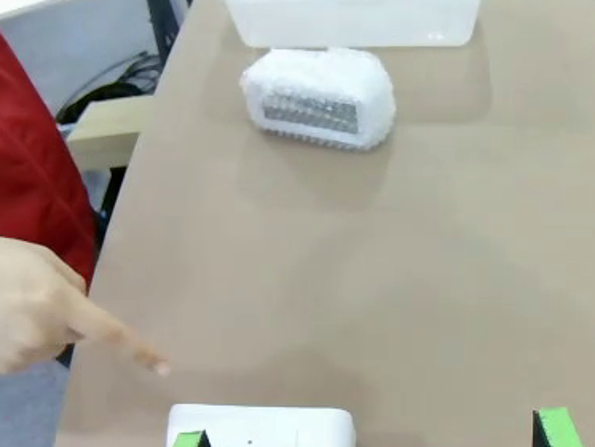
Input: Say the depth of the surface at x=490, y=403. [inches] Tell me briefly.
Output: Its depth is about 17.3 inches.
Input: How far back from the lens is the surface at x=40, y=35, in inches? Tell me briefly.
Output: About 98.7 inches.
Input: Guess how far the surface at x=249, y=101 is from the lens. [inches] Tell me briefly.
Output: It's 24.0 inches away.
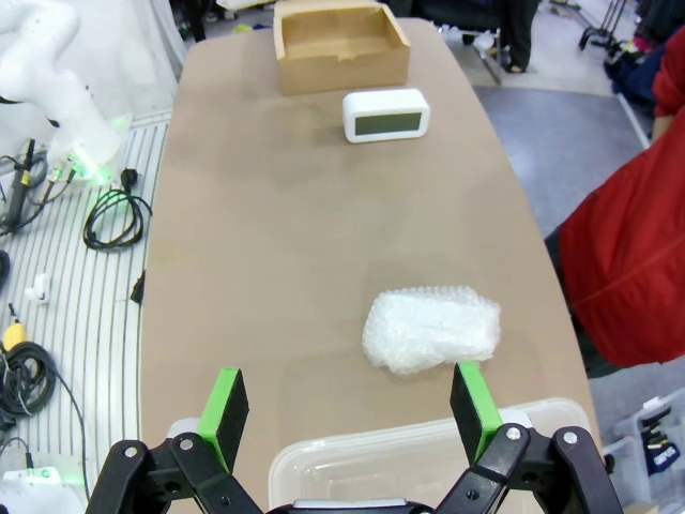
Input: Say the depth of the surface at x=563, y=81. [inches] Tell me briefly.
Output: Its depth is about 85.7 inches.
Input: How far back from the lens is the surface at x=585, y=170, in inches? Tell me briefly.
Output: About 71.4 inches.
Input: Guess how far the surface at x=224, y=182 is from the lens. [inches] Tell me briefly.
Output: It's 23.6 inches away.
